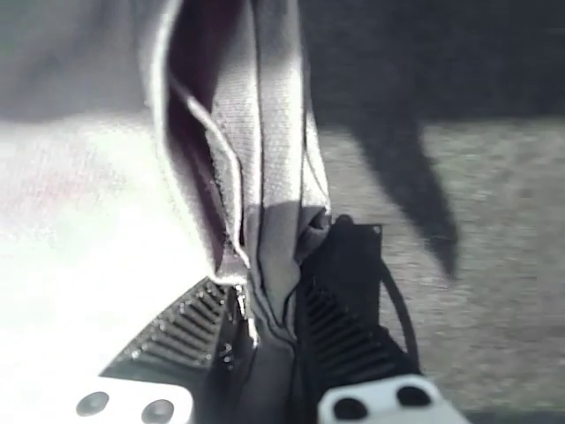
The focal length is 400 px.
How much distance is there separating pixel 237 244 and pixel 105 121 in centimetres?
4.9

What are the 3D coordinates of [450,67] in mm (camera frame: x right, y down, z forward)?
(45, -41, 112)

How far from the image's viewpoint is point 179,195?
107 mm

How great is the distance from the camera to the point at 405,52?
11.1cm

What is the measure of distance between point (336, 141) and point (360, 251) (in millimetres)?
35

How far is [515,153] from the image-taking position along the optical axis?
0.117 meters

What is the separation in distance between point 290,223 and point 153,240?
0.040 meters

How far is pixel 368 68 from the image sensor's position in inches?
4.44

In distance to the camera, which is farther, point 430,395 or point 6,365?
point 6,365

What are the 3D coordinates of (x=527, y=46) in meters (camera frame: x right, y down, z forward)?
(0.065, -0.046, 0.110)

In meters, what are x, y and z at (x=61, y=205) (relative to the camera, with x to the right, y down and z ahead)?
(-0.066, -0.002, 0.115)

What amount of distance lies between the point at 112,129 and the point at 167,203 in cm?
2.5

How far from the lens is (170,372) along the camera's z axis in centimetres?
8.3

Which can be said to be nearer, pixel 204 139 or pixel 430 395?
pixel 430 395

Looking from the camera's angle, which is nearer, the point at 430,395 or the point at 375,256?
the point at 430,395

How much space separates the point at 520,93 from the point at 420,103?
0.028 metres

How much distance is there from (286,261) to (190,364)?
3.7 centimetres

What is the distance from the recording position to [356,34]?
0.111m

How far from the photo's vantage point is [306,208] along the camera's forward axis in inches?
4.37

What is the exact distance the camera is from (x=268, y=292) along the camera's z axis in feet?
0.359

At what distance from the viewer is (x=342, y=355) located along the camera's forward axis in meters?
0.088
